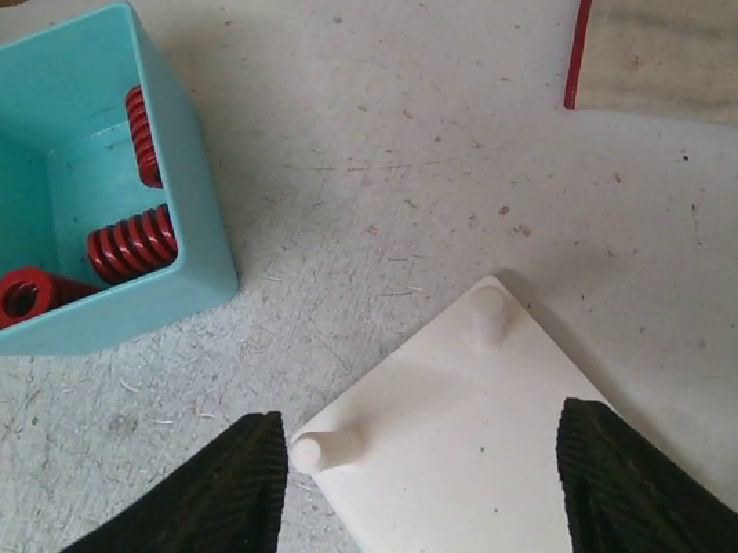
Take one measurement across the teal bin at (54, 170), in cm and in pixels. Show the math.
Real size: about 15.2 cm
Edges: (34, 36), (110, 343)
Size in pixels = sqrt((110 - 34)^2 + (343 - 36)^2) = 316 px
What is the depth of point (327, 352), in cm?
26.3
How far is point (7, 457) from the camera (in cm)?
26.3
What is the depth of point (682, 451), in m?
0.23
